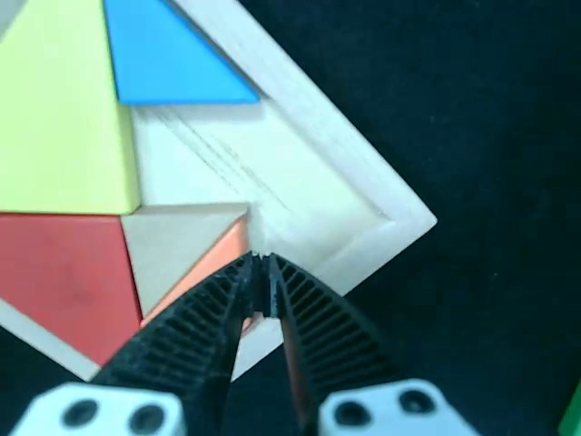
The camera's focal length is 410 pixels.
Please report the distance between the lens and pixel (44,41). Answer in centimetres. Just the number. 10.1
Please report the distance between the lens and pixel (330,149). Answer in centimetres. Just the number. 11.2
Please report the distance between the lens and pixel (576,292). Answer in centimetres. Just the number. 13.2
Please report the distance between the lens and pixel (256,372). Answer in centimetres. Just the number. 14.5
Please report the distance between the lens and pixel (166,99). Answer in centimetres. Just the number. 10.4
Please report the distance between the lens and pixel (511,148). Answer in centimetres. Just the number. 11.5
